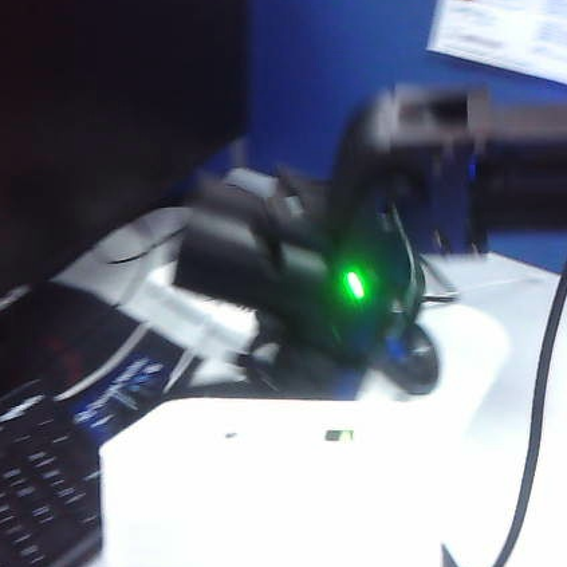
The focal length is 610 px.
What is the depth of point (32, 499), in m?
0.445
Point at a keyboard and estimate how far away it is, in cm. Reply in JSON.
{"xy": [0, 492], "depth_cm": 44.3}
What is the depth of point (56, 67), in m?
0.370
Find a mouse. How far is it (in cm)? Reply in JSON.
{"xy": [414, 371], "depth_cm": 56.8}
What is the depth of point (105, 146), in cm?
43.7
